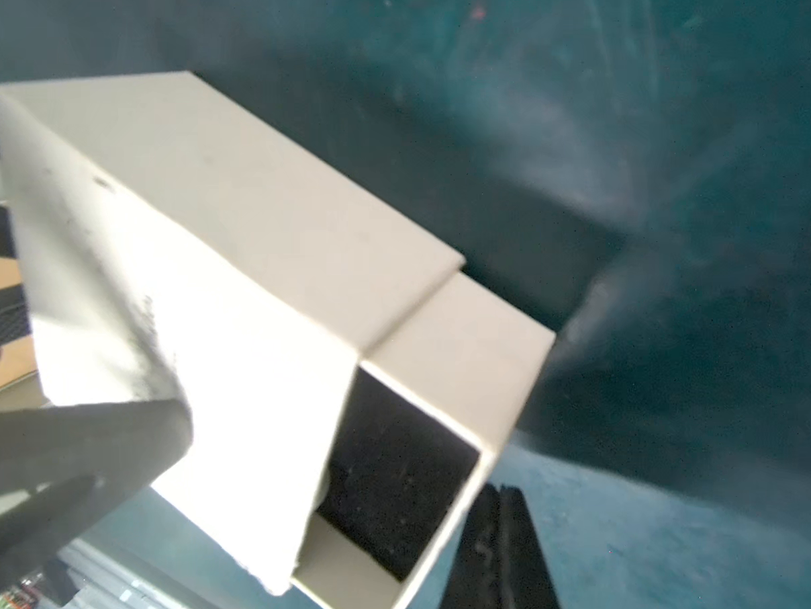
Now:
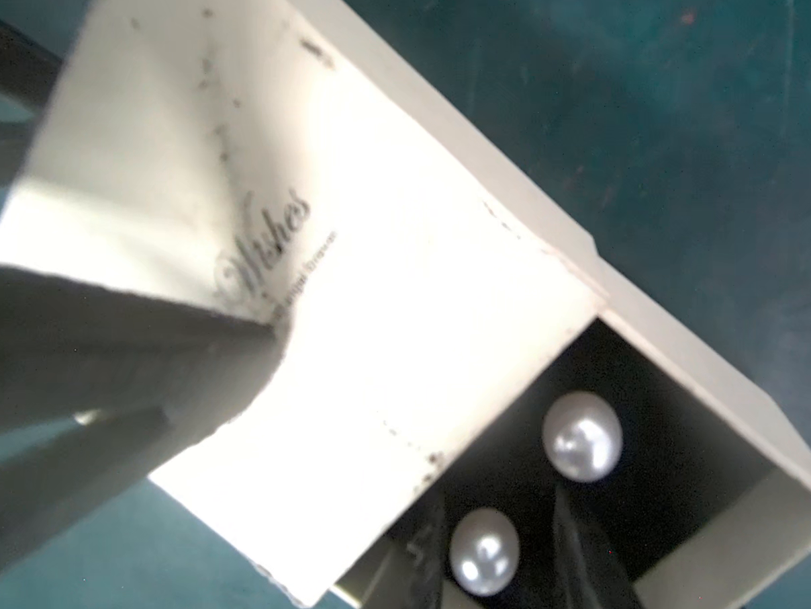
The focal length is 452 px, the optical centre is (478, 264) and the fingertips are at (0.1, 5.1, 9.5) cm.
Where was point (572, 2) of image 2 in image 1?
[376, 33]
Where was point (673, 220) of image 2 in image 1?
[533, 225]
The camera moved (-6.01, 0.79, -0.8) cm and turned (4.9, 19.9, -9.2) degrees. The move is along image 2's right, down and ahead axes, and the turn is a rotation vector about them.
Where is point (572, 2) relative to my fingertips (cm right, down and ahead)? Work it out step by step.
In image 1: (376, 33)
Lens distortion: small
Corrected for the turn = (376, 33) rotated by (-4.9, -19.9, 9.2) degrees = (241, 25)
Shift in x = 241 - 572 = -331 px
Pixels from centre = 241 - 478 = -237 px
Depth = (focal length · move right - pixels from centre · move ahead) / shift = (452 · (-6.01) - (-237) · (-0.8)) / (-331) = (-2716.52 - 189.6) / (-331) = -2906.12 / (-331) = 8.8 cm
Right of the camera ≈ 1.8 cm
Down from the camera ≈ -4.8 cm
Offset = (right, down, depth) - fingertips = (1.8, -4.8, 8.8) - (0.1, 5.1, 9.5) = (1.7, -9.9, -0.7) cm
Would the fingertips close on that exact spot? no
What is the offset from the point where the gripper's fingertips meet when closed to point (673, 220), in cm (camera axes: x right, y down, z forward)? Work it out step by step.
In image 1: (533, 225)
Lens distortion: small
Corrected for the turn = (533, 225) rotated by (-4.9, -19.9, 9.2) degrees = (377, 260)
Shift in x = 377 - 673 = -296 px
Pixels from centre = 377 - 478 = -101 px
Depth = (focal length · move right - pixels from centre · move ahead) / shift = (452 · (-6.01) - (-101) · (-0.8)) / (-296) = (-2716.52 - 80.8) / (-296) = -2797.32 / (-296) = 9.5 cm
Right of the camera = (x - centre x) · depth / focal length = (673 - 478) · 9.5 / 452 = 4.1 cm
Down from the camera = (y - centre y) · depth / focal length = (220 - 264) · 9.5 / 452 = -0.9 cm
Offset = (right, down, depth) - fingertips = (4.1, -0.9, 9.5) - (0.1, 5.1, 9.5) = (4.0, -6.0, 0.0) cm
Would the fingertips close on that exact spot? no
